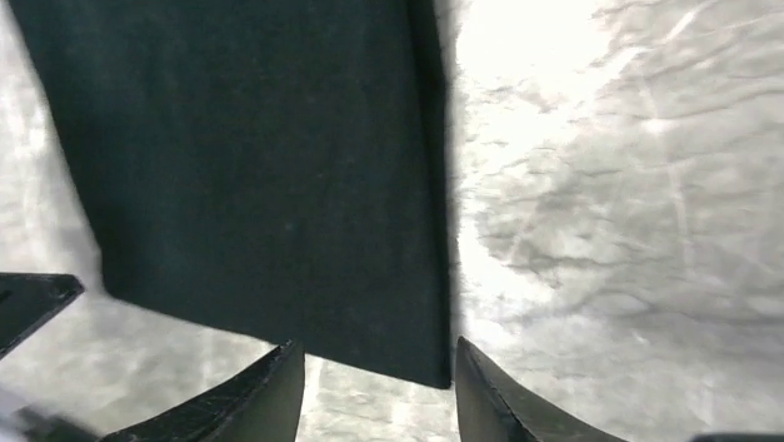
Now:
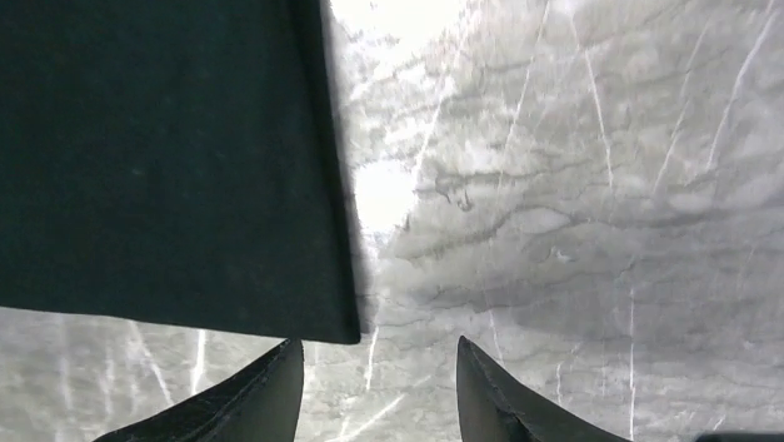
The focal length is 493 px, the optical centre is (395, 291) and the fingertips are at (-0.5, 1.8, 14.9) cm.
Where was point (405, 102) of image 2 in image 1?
[509, 192]
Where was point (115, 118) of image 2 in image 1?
[279, 186]
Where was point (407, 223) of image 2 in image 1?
[501, 292]
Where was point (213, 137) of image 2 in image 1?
[350, 207]
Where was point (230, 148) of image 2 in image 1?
[362, 217]
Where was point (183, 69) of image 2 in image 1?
[334, 155]
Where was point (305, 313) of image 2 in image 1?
[405, 356]
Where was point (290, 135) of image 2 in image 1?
[410, 212]
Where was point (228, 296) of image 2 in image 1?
[344, 333]
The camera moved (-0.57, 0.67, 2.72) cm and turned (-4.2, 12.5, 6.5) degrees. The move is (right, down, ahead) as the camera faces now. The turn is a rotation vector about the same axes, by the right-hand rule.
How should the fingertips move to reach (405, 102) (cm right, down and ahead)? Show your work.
Same point in image 1: (509, 192)
Lens distortion: small
Corrected for the turn = (509, 192) rotated by (4.2, -12.5, -6.5) degrees = (387, 150)
Parallax in y = 150 − 102 = 48 px
Pixels from centre = 150 − 291 = -141 px
Depth = (focal length × move down − pixels from centre × move ahead) / parallax = (493 × 0.67 − (-141) × 2.72) / 48 = (330.31 − (-383.52)) / 48 = 713.83 / 48 = 14.9 cm
Right of the camera = (x − centre x) × depth / focal length = (405 − 395) × 14.9 / 493 = 0.3 cm
Down from the camera = (y − centre y) × depth / focal length = (102 − 291) × 14.9 / 493 = -5.7 cm
From the fingertips = (right, down, depth) − fingertips = (0.3, -5.7, 14.9) − (-0.5, 1.8, 14.9) = (0.8, -7.5, 0.0) cm
Between the fingers? no
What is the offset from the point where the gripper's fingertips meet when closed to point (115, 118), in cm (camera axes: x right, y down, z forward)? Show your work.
Same point in image 1: (279, 186)
Lens distortion: small
Corrected for the turn = (279, 186) rotated by (4.2, -12.5, -6.5) degrees = (139, 159)
Parallax in y = 159 − 118 = 41 px
Pixels from centre = 159 − 291 = -132 px
Depth = (focal length × move down − pixels from centre × move ahead) / parallax = (493 × 0.67 − (-132) × 2.72) / 41 = (330.31 − (-359.04)) / 41 = 689.35 / 41 = 16.8 cm
Right of the camera ≈ -9.7 cm
Down from the camera ≈ -6.0 cm
From the fingertips = (right, down, depth) − fingertips = (-9.7, -6.0, 16.8) − (-0.5, 1.8, 14.9) = (-9.2, -7.8, 1.9) cm
Between the fingers? no
